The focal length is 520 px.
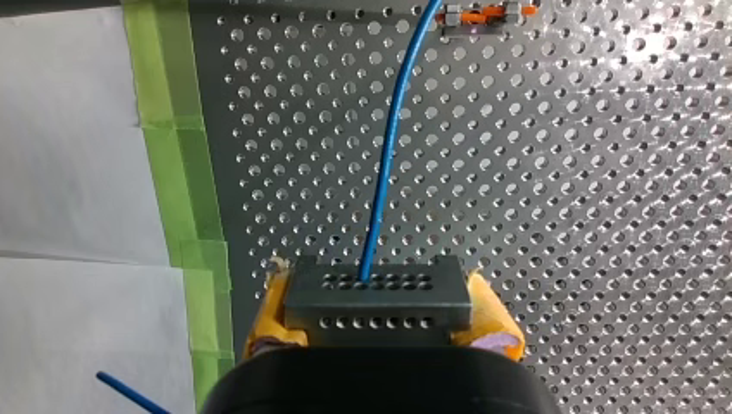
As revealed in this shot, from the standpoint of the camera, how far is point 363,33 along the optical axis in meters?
0.37

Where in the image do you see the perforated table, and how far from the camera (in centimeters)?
(606, 214), 39.6 centimeters

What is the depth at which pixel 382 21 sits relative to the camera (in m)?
0.37

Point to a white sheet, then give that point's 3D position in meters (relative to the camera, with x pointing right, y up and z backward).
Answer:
(69, 173), at (-0.245, 0.040, -0.430)

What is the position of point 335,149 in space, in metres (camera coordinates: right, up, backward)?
(-0.025, 0.056, -0.399)

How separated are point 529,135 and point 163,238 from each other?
1.005ft

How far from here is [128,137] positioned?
1.353ft

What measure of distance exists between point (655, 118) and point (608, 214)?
7.6 cm

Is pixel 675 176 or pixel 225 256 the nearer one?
pixel 675 176

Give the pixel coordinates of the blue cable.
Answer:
(389, 145)

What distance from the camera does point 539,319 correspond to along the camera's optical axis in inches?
16.96

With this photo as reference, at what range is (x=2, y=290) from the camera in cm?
47.8

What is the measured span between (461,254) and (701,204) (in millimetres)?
179

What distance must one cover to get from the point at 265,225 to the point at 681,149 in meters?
0.32

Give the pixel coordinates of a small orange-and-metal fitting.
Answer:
[484,12]

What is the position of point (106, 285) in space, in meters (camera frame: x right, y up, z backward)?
(-0.232, -0.057, -0.463)

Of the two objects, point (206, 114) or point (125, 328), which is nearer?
point (206, 114)

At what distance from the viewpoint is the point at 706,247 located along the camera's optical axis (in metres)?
0.40

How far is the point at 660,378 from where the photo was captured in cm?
43.8

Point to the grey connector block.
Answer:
[377,294]

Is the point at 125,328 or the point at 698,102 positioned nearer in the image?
the point at 698,102

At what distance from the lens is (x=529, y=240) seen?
40.9cm
